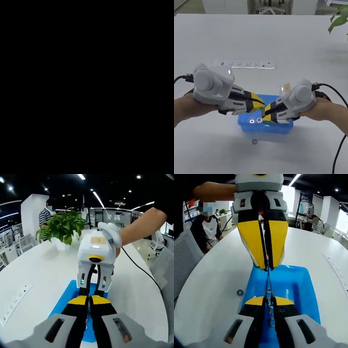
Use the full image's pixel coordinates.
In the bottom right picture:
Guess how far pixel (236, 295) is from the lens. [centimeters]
15.8 cm

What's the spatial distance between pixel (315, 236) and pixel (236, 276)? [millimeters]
666 mm

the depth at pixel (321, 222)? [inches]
51.8 in

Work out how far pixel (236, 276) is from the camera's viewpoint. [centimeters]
20.4 cm

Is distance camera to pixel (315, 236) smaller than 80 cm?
yep

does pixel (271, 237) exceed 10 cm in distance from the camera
nope

